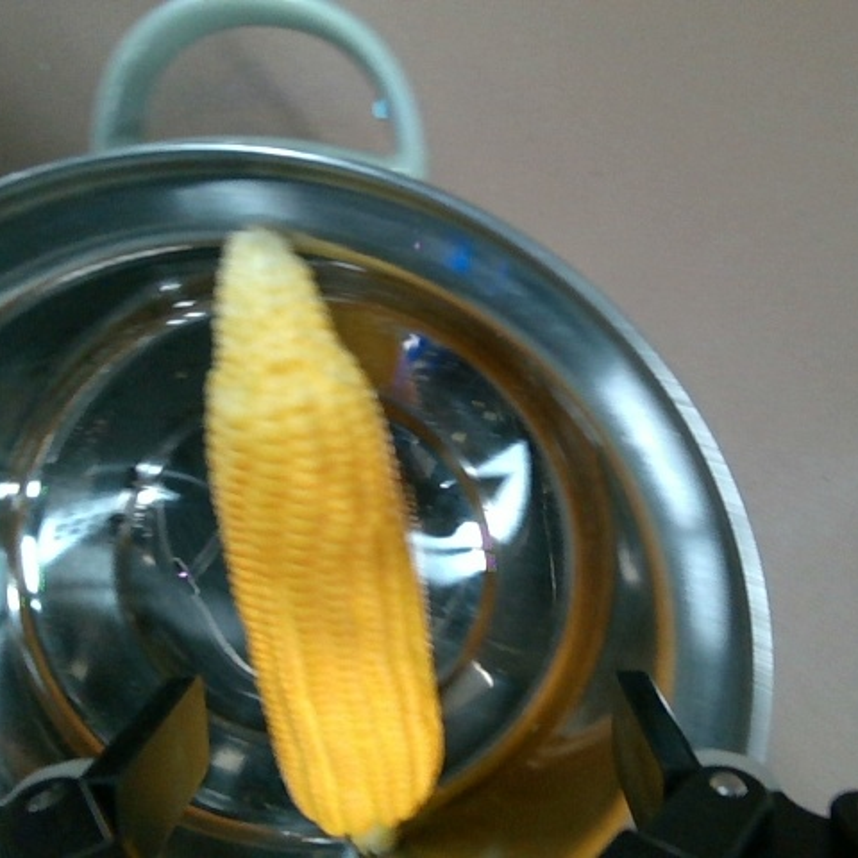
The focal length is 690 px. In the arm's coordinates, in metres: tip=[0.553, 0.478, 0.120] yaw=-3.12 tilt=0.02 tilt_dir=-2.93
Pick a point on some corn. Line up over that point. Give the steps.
Corn: at (320, 590)
Going straight down, the gripper lands at: (415, 623)
Gap right in the image ≈ -0.025 m
Gap up in the image ≈ 0.014 m
Image right, in the arm's axes = (cos(yaw), sin(yaw)) = (cos(-3.12), sin(-3.12)) = (-1.000, -0.022)
Image up, in the arm's axes = (-sin(yaw), cos(yaw)) = (0.022, -1.000)
Move = gap right · image right + gap up · image up = -0.025 · (-1.000, -0.022) + 0.014 · (0.022, -1.000) = (0.025, -0.013) m
New position = tip + move = (0.553, 0.478) + (0.025, -0.013) = (0.578, 0.465) m
Length of the move = √(0.025² + (-0.013)²) = 0.028 m
Lined up before the move (within 0.02 m)? 0.028 ≥ 0.02, so no
